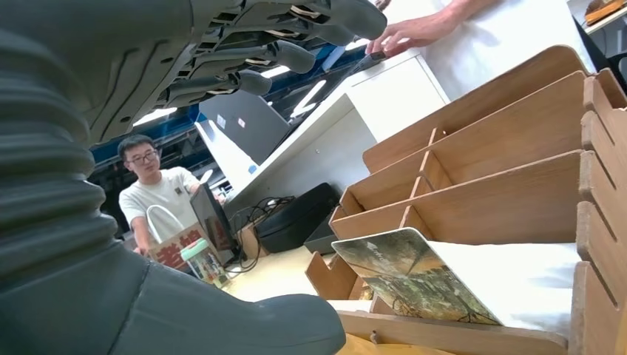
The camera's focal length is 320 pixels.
From the lens, pixel <470, 97> is about 21.3 cm away.
The camera is separated from pixel <432, 23> by 53.5 cm.
The straight-line distance between pixel <432, 23> and pixel <470, 97> is 39.6 cm.
